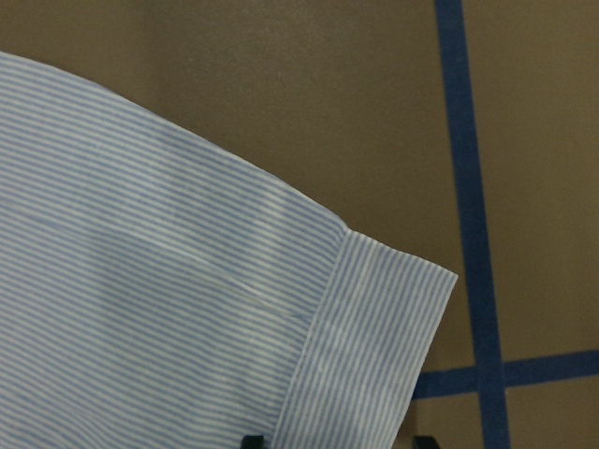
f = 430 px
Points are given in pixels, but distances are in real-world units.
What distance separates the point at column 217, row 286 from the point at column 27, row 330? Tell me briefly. Roughly 2.8 inches in a straight line.
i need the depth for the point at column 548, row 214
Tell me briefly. 6.2 inches.
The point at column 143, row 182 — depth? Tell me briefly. Approximately 6.1 inches.
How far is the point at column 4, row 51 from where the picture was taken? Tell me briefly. 6.1 inches.
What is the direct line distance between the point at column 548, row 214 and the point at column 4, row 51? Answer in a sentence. I get 8.1 inches.
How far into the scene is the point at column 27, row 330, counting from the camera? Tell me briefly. Estimated at 6.1 inches.
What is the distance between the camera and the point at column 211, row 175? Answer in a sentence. Its depth is about 6.2 inches.
